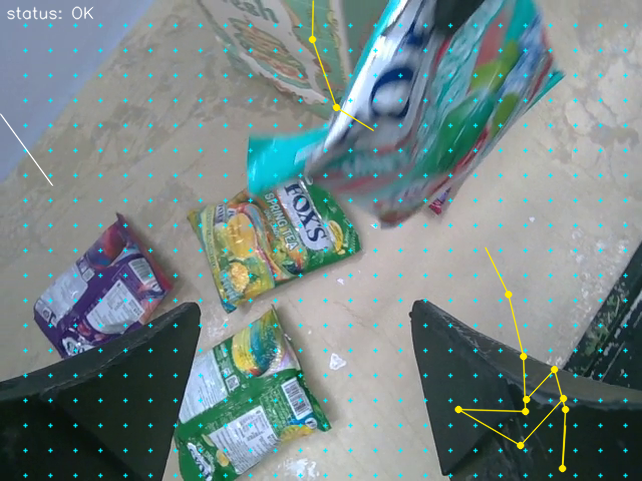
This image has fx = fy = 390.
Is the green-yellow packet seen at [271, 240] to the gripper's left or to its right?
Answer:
Left.
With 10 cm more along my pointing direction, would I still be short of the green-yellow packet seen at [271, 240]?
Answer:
Yes.
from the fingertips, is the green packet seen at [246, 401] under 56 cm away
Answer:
Yes.
